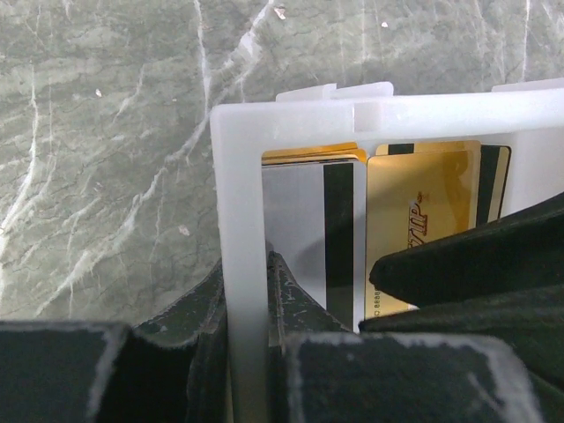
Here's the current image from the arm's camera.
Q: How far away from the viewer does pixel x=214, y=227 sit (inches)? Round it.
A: 7 in or so.
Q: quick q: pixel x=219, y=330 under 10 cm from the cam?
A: yes
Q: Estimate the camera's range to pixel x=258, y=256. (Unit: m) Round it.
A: Roughly 0.09 m from the viewpoint.
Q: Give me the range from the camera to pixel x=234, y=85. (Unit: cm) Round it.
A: It's about 20 cm away.
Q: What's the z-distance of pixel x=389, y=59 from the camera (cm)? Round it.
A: Depth: 25 cm.
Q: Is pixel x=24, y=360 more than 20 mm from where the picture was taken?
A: yes
